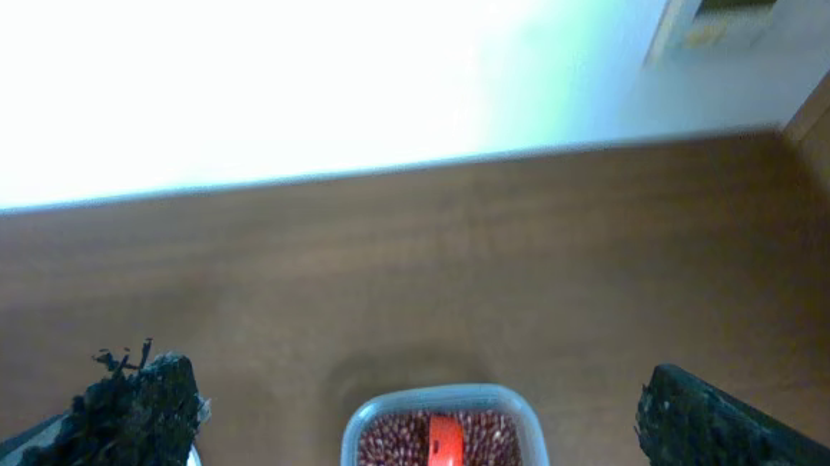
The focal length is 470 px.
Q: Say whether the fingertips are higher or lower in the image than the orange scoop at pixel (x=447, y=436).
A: Higher.
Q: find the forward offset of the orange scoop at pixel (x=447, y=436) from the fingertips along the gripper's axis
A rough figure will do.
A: 19cm.
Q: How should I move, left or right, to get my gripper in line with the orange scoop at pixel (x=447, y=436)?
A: Right.
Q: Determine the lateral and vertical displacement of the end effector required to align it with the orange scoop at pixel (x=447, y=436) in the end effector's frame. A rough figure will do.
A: Right 2cm, down 25cm.
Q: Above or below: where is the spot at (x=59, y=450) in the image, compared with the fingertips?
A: Below.
